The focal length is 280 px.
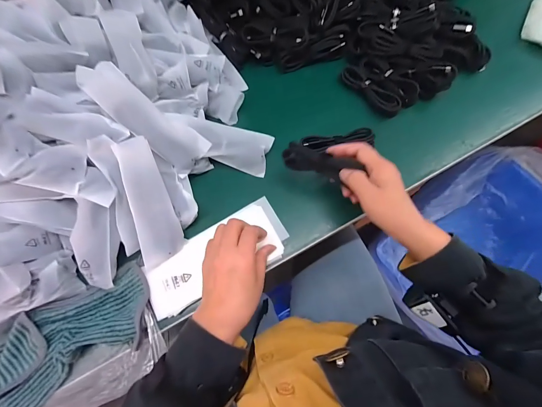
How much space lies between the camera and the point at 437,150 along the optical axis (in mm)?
536

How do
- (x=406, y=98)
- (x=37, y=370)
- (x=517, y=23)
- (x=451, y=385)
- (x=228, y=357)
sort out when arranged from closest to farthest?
(x=451, y=385), (x=228, y=357), (x=37, y=370), (x=406, y=98), (x=517, y=23)

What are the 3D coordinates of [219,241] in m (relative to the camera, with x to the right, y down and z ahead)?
(-0.061, 0.045, 0.333)

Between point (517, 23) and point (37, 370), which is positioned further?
point (517, 23)

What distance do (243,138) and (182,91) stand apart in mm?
107

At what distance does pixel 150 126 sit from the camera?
1.198 feet

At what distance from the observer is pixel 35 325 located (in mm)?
350

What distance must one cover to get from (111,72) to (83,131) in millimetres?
78

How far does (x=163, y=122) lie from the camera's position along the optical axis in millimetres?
370

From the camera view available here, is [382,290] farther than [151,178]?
Yes

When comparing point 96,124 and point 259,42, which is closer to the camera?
point 96,124

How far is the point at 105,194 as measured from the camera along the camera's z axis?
1.142 feet

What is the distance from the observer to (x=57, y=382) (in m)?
0.334

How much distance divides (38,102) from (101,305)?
25.5 cm

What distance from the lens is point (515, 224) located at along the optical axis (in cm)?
102.6

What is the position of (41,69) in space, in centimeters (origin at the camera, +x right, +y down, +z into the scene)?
(-28.6, -16.7, 35.0)

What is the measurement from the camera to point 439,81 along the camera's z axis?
431 mm

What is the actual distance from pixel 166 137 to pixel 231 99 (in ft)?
0.385

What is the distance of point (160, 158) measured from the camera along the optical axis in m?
0.382

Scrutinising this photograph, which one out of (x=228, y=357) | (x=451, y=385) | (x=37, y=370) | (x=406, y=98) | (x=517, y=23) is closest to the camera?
(x=451, y=385)

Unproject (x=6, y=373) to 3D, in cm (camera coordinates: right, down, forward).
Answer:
(-31.2, 20.0, 33.2)

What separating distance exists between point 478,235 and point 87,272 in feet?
4.290

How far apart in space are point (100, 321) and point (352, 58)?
54.0 cm
